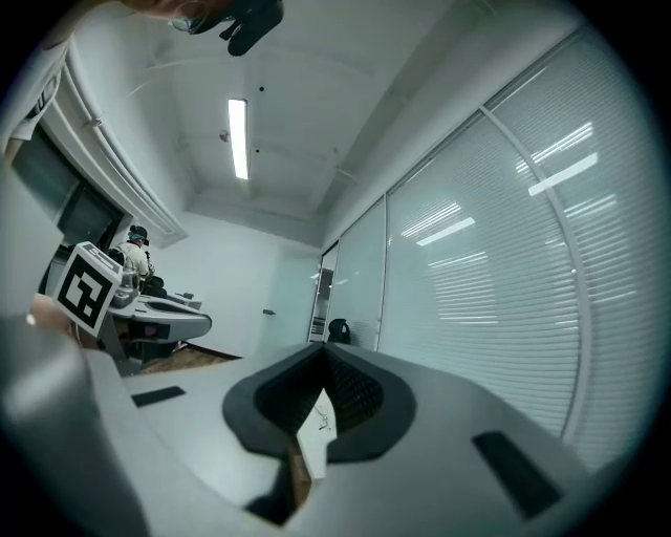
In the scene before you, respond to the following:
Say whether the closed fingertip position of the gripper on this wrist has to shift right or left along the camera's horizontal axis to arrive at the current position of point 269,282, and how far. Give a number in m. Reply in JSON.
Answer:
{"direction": "left", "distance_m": 1.154}

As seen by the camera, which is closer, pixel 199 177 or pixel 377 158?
pixel 377 158

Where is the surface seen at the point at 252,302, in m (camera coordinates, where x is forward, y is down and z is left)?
(2.655, 0.635, 1.439)

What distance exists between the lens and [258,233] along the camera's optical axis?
2.97 metres

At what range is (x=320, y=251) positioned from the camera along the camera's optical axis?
133.61 inches

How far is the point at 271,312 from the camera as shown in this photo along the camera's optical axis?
8.820 ft

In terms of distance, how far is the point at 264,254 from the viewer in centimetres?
293.1

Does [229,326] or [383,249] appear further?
[229,326]

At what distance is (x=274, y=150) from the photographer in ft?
7.06

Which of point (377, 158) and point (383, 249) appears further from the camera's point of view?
point (377, 158)

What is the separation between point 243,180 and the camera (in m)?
2.61

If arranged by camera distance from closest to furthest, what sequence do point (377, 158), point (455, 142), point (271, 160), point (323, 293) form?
1. point (455, 142)
2. point (377, 158)
3. point (271, 160)
4. point (323, 293)

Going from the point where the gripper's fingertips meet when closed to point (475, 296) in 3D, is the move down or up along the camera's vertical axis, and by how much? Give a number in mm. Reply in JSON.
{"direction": "down", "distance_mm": 78}

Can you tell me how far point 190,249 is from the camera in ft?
7.85

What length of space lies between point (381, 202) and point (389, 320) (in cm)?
120.0

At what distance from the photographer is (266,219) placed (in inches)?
122.49

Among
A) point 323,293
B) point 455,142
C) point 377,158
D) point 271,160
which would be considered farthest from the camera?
point 323,293

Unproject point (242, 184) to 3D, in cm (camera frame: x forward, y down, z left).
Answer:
(267.1, -164.2, 175.3)

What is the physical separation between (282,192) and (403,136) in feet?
8.19

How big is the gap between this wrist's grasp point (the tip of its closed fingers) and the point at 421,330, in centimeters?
90.1

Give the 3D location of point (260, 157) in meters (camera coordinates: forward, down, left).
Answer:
(2.289, -1.898, 1.234)

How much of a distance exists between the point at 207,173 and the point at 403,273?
381.4 centimetres

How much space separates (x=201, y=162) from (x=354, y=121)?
109.87 inches

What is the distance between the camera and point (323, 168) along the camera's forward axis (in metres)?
2.48

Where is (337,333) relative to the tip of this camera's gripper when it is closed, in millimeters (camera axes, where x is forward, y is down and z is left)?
(1284, 549, -54)

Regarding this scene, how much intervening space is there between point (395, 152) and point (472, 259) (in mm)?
1516

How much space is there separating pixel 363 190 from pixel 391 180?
0.69 m
